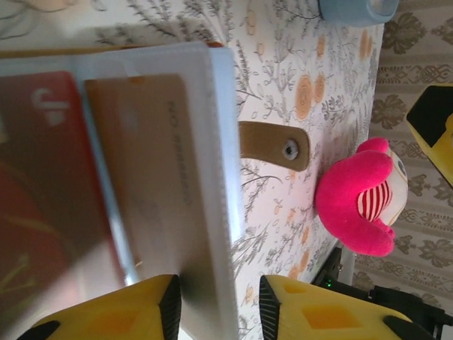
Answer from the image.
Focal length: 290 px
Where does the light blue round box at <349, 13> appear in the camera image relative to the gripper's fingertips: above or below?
The light blue round box at <349, 13> appears above the gripper's fingertips in the camera image.

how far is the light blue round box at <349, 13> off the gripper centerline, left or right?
Lining my fingers up with the light blue round box at <349, 13> takes a sideways move of 10.8cm right.

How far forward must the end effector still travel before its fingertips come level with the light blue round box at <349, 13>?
Only counting the approach direction, the light blue round box at <349, 13> is forward of the fingertip plane by 20.6cm.

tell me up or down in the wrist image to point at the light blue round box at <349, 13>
Going by the hand-eye camera, the hand must shift toward the light blue round box at <349, 13> up.

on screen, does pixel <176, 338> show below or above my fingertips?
Pixel <176, 338> appears below the fingertips in the picture.

